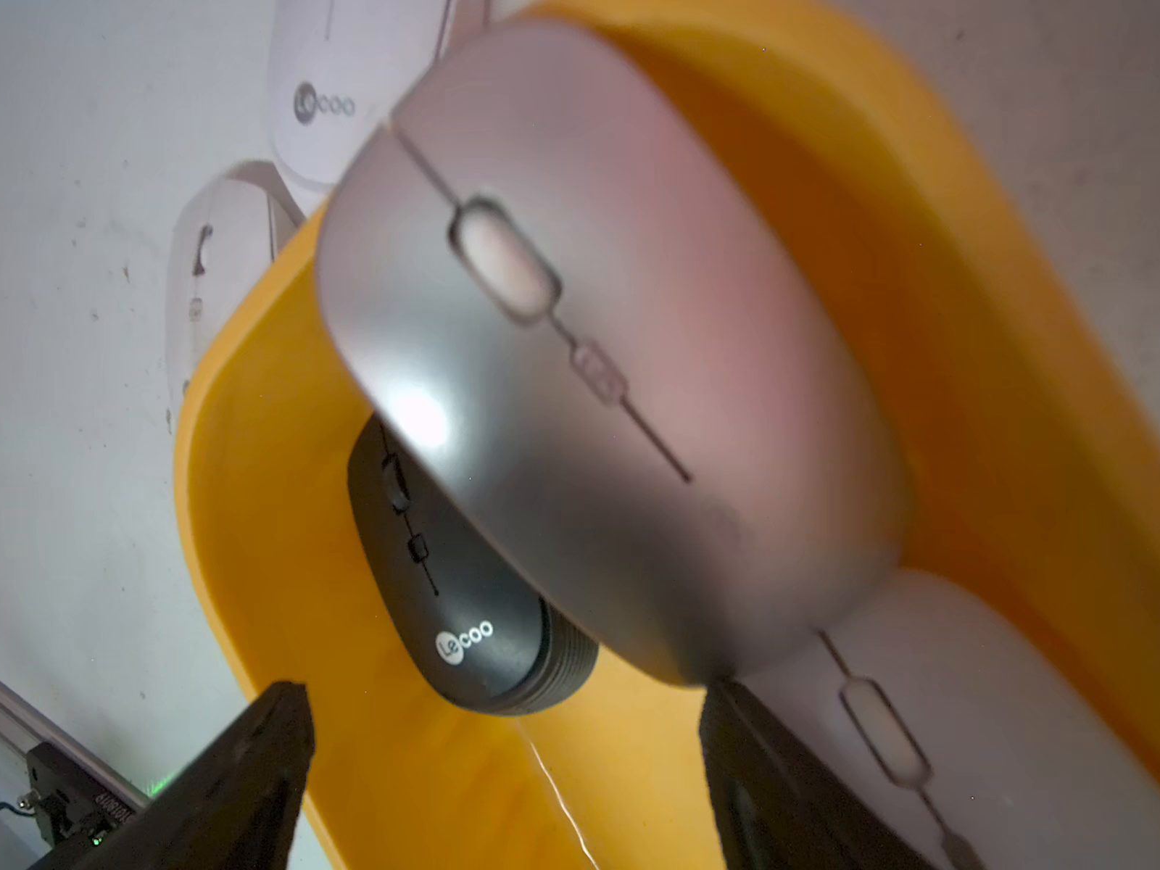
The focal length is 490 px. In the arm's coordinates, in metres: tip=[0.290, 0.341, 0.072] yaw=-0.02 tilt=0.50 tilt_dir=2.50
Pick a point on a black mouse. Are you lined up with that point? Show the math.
Black mouse: at (496, 650)
Going straight down, the gripper lands at: (602, 570)
Offset right in the picture ≈ -0.022 m
Offset up in the picture ≈ -0.013 m
Picture right, in the arm's axes = (cos(yaw), sin(yaw)) = (cos(-0.02), sin(-0.02)) = (1.000, -0.020)
Picture up, in the arm's axes = (-sin(yaw), cos(yaw)) = (0.020, 1.000)
Move = offset right × picture right + offset up × picture up = -0.022 × (1.000, -0.020) + (-0.013) × (0.020, 1.000) = (-0.022, -0.013) m
New position = tip + move = (0.290, 0.341) + (-0.022, -0.013) = (0.268, 0.328) m
Length of the move = √((-0.022)² + (-0.013)²) = 0.026 m
Lined up (within 0.02 m)? 0.026 ≥ 0.02, so no
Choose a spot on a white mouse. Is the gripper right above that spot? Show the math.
White mouse: at (230, 233)
Going straight down, the gripper lands at: (602, 570)
Offset right in the picture ≈ -0.127 m
Offset up in the picture ≈ 0.099 m
Picture right, in the arm's axes = (cos(yaw), sin(yaw)) = (cos(-0.02), sin(-0.02)) = (1.000, -0.020)
Picture up, in the arm's axes = (-sin(yaw), cos(yaw)) = (0.020, 1.000)
Move = offset right × picture right + offset up × picture up = -0.127 × (1.000, -0.020) + 0.099 × (0.020, 1.000) = (-0.125, 0.102) m
New position = tip + move = (0.290, 0.341) + (-0.125, 0.102) = (0.165, 0.443) m
Length of the move = √((-0.125)² + 0.102²) = 0.161 m
Lined up (within 0.02 m)? 0.161 ≥ 0.02, so no
